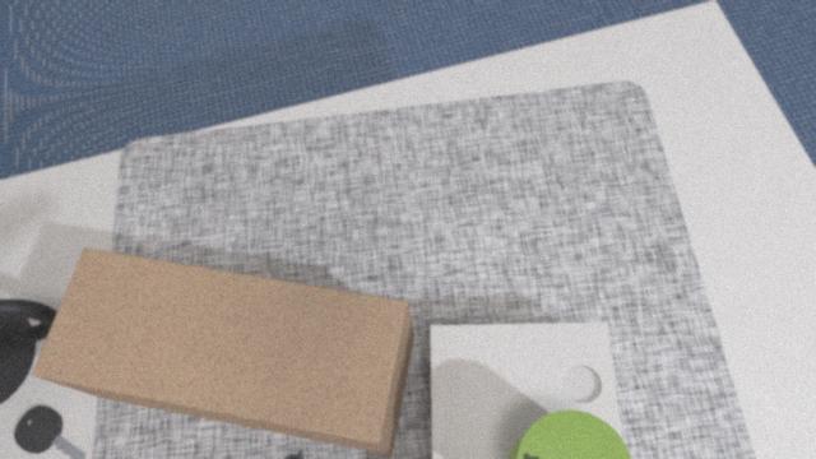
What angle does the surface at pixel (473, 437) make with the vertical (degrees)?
90
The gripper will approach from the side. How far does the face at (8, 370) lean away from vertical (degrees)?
0
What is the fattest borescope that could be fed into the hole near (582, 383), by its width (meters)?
0.02
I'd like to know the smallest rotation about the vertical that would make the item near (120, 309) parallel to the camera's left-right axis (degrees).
11
